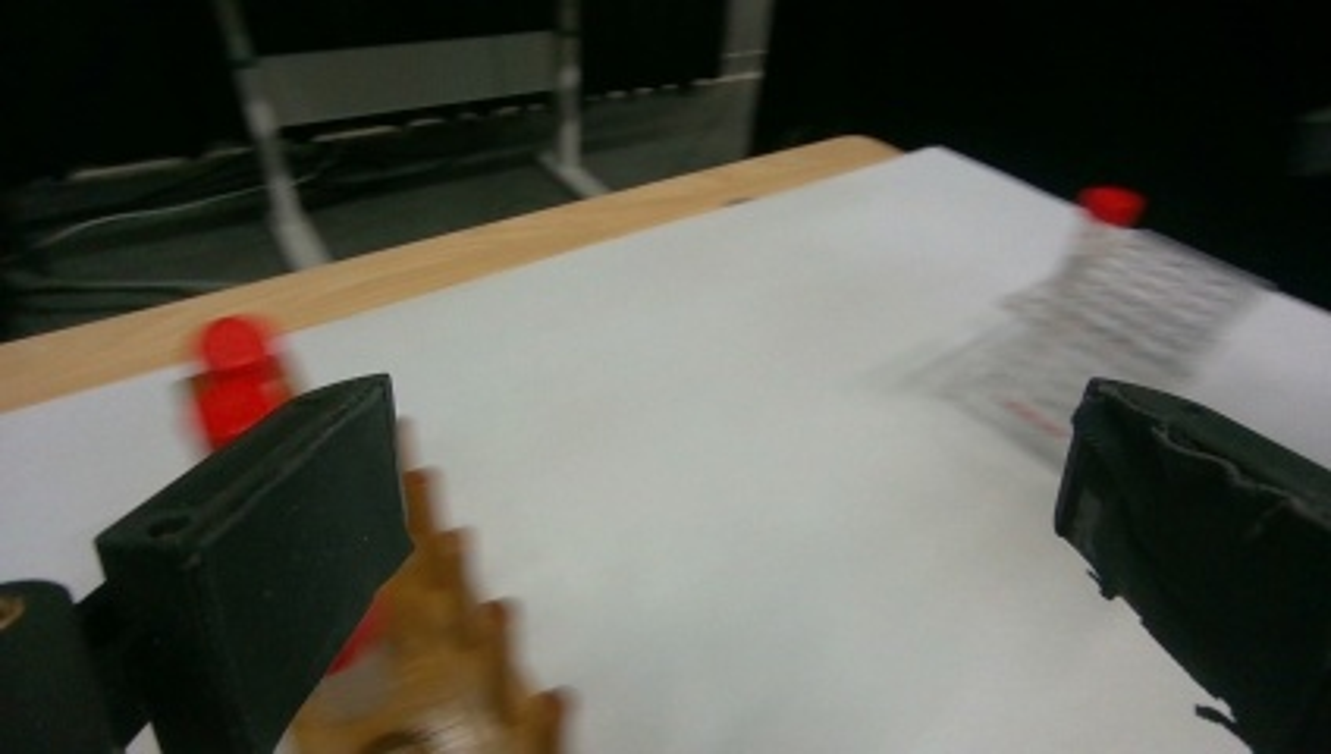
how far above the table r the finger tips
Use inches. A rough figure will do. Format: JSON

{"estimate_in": 7}

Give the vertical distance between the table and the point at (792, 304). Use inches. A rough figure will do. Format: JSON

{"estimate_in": 0}

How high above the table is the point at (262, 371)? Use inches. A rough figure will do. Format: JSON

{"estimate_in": 5}

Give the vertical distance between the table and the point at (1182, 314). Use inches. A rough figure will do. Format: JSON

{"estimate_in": 3}

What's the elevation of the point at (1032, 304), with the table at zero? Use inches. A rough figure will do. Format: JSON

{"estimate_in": 3}

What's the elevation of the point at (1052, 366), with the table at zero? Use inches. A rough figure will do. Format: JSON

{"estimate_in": 2}

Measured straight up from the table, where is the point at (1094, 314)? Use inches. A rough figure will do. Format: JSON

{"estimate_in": 3}

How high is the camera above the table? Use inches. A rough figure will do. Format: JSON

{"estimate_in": 10}

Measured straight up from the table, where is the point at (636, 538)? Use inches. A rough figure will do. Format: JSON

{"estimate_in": 0}

